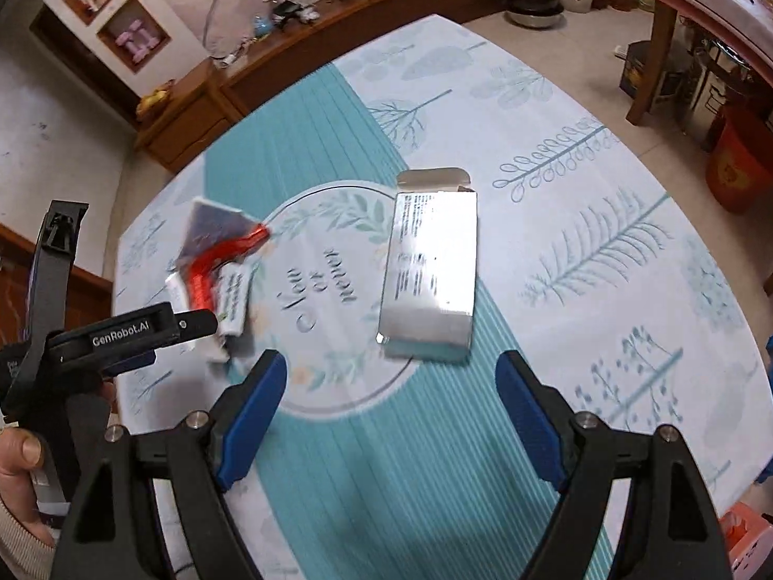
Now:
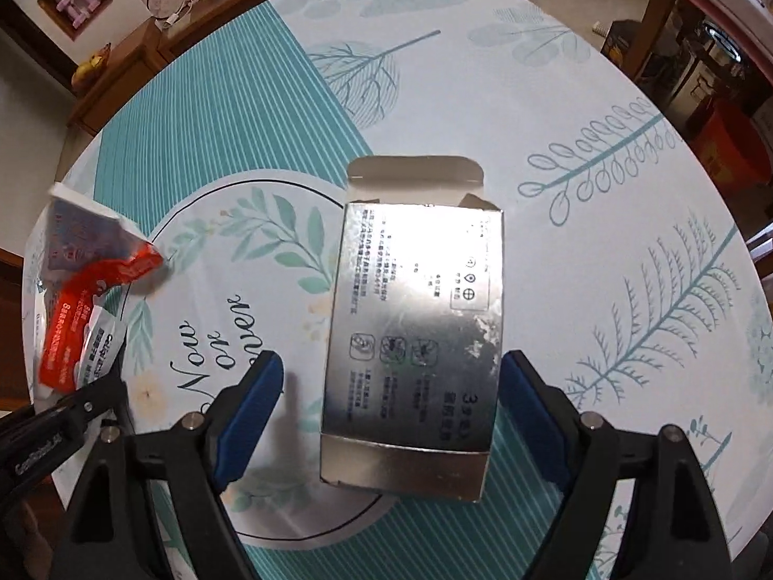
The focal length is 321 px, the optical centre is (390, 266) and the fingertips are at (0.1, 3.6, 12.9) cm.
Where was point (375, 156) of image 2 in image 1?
[410, 170]
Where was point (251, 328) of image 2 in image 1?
[339, 266]
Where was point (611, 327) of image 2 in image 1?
[553, 257]
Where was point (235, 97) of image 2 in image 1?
[319, 133]
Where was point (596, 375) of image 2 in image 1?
[543, 285]
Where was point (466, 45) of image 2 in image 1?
[468, 98]
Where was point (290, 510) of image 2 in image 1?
[350, 380]
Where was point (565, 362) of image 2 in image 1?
[520, 276]
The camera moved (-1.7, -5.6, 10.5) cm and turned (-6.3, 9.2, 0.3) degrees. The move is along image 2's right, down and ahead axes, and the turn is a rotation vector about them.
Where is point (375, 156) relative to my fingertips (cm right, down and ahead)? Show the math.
In image 1: (410, 170)
Lens distortion: small
Without the rotation = (410, 170) rotated by (6.3, -9.2, -0.3) degrees = (357, 130)
Shift in y = 130 − 156 = -26 px
Pixels from centre = 130 − 266 = -136 px
Depth = (focal length × move down − pixels from centre × move ahead) / shift = (321 × (-5.6) − (-136) × 10.5) / (-26) = (-1797.6 − (-1428)) / (-26) = -369.6 / (-26) = 14.2 cm
Right of the camera ≈ -0.7 cm
Down from the camera ≈ -5.1 cm
From the fingertips = (right, down, depth) − fingertips = (-0.7, -5.1, 14.2) − (0.1, 3.6, 12.9) = (-0.8, -8.7, 1.3) cm
Is that point where the fingertips would close? no
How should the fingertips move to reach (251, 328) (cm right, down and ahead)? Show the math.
In image 1: (339, 266)
Lens distortion: small
Without the rotation = (339, 266) rotated by (6.3, -9.2, -0.3) degrees = (284, 230)
Shift in y = 230 − 328 = -98 px
Pixels from centre = 230 − 266 = -36 px
Depth = (focal length × move down − pixels from centre × move ahead) / shift = (321 × (-5.6) − (-36) × 10.5) / (-98) = (-1797.6 − (-378)) / (-98) = -1419.6 / (-98) = 14.5 cm
Right of the camera ≈ -6.9 cm
Down from the camera ≈ 3.0 cm
From the fingertips = (right, down, depth) − fingertips = (-6.9, 3.0, 14.5) − (0.1, 3.6, 12.9) = (-7.0, -0.6, 1.6) cm
Is that point where the fingertips would close? no
